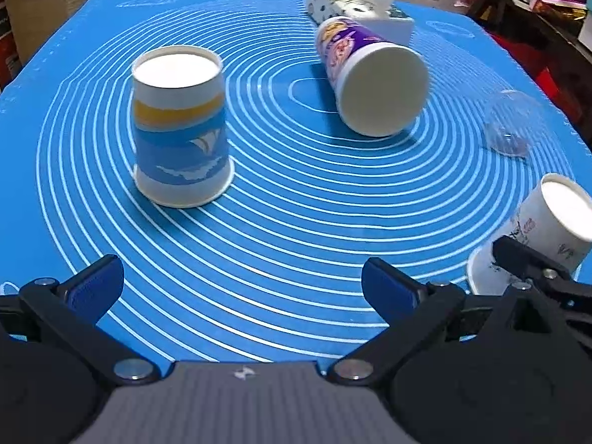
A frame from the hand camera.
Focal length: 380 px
[request] How far does the white paper cup @ (184, 165) lie from the point of view of this shot?
[reply] 21.9cm
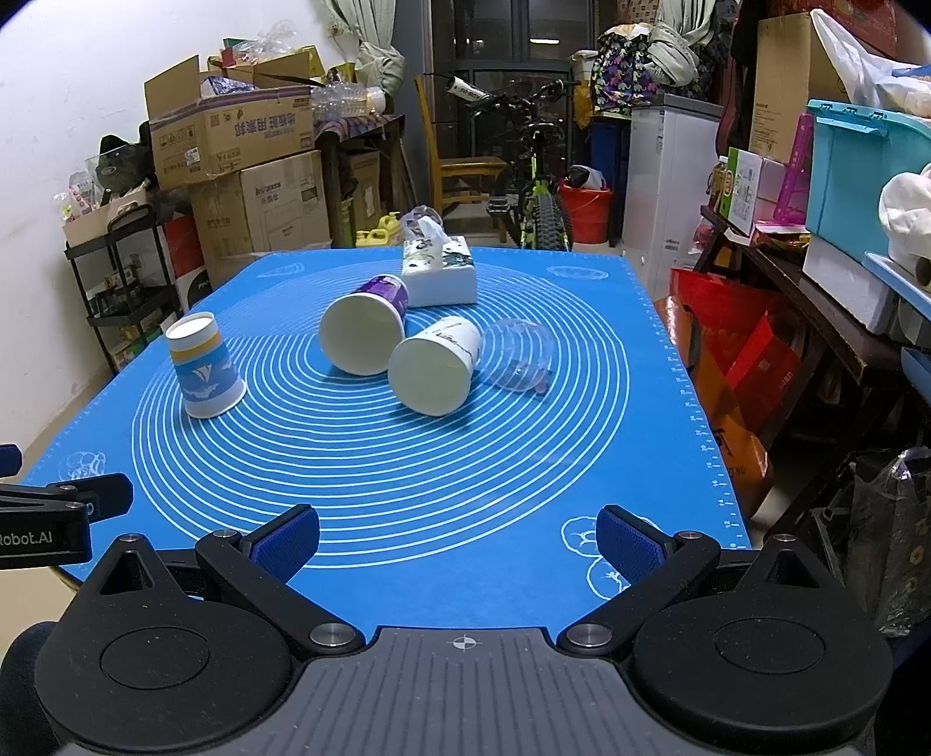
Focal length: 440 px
[request] How far does the white tissue box @ (437, 277) lie from the point of view of this shot?
[reply] 50.0cm
